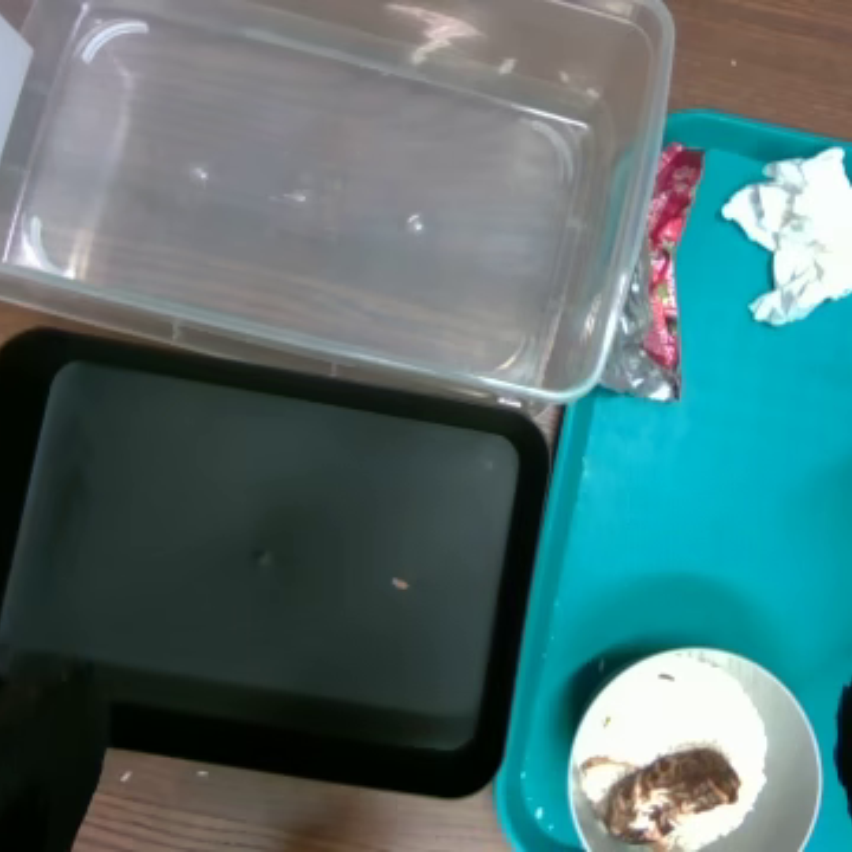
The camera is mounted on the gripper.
Operator: If the black tray seen at [244, 531] marks the destination, how far should the white tissue seen at [812, 216] travel left/right, up/down and forward/back as the camera sees it? I need it in millimeters. Positive means right and up and forward.
Robot: [-296, -165, -5]
Operator: In relation to the white bowl seen at [644, 720], is the white tissue seen at [812, 216] right or left in the image?
Robot: right
Operator: To bring the white bowl seen at [644, 720] over to the teal tray seen at [765, 517], does the robot need to move it down or up in the image?
Robot: up
Operator: To narrow the gripper's gap from the teal tray seen at [765, 517], is a move to the left or to the right needed?
Robot: right
